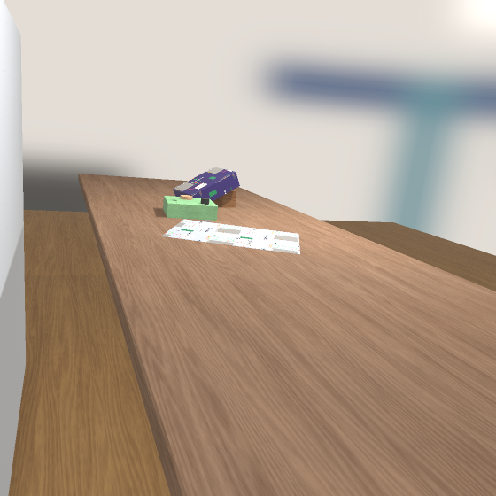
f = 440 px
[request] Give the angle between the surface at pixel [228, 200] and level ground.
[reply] About 90°
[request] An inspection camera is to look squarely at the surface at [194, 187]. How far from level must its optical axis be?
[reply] About 64°
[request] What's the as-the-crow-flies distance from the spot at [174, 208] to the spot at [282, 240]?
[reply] About 30 cm
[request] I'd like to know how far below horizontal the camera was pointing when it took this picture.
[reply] About 14°
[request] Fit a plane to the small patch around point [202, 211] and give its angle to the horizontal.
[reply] About 90°
